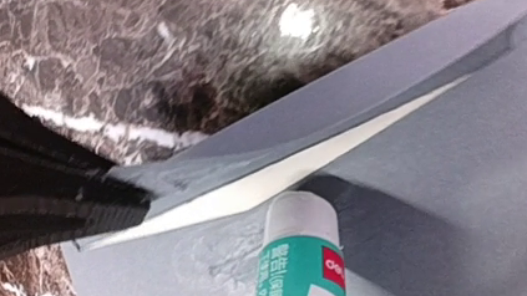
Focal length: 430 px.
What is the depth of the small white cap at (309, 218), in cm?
12.3
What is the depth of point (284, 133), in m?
0.133
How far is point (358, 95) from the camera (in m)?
0.124
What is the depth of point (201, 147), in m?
0.146
